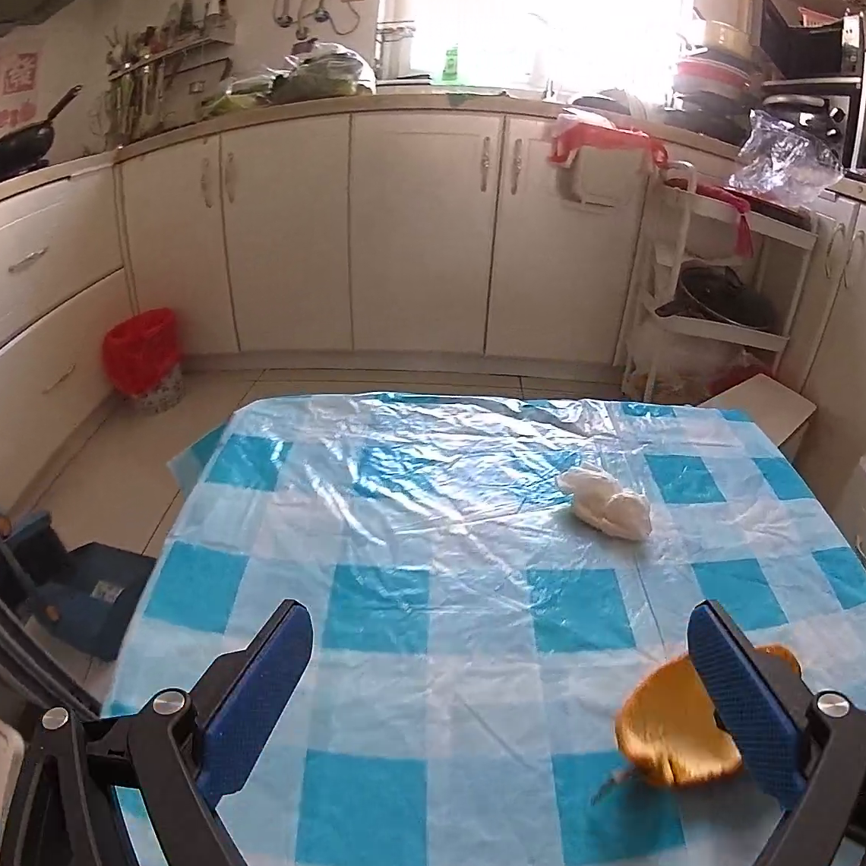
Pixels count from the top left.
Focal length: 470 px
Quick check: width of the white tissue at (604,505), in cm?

3.4 cm

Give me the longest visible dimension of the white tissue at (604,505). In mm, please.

69 mm

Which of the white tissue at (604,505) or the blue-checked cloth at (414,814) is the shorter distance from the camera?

The blue-checked cloth

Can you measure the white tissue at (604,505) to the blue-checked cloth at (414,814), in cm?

21.0 cm

